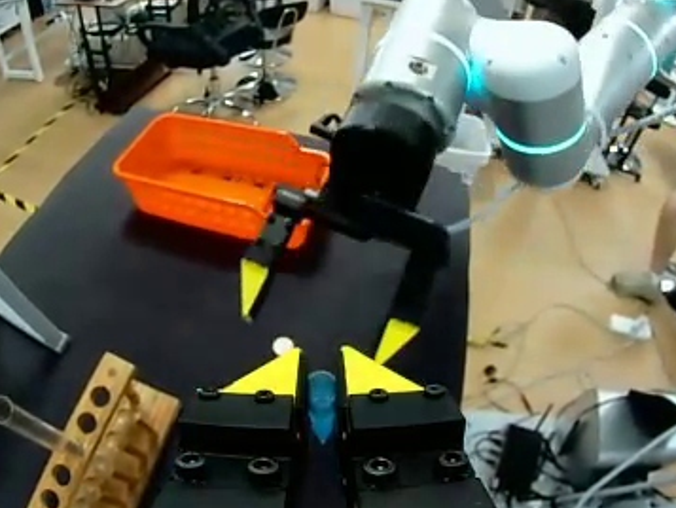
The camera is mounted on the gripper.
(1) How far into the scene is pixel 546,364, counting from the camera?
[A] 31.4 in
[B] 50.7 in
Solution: B
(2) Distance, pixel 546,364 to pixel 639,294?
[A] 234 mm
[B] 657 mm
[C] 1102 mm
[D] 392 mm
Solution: B
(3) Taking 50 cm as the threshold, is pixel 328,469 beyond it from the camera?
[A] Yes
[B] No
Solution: B
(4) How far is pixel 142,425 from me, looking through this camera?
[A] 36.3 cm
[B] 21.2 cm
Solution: A
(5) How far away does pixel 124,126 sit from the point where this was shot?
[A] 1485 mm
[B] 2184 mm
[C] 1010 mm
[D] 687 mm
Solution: D
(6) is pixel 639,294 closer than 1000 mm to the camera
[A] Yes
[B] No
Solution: B
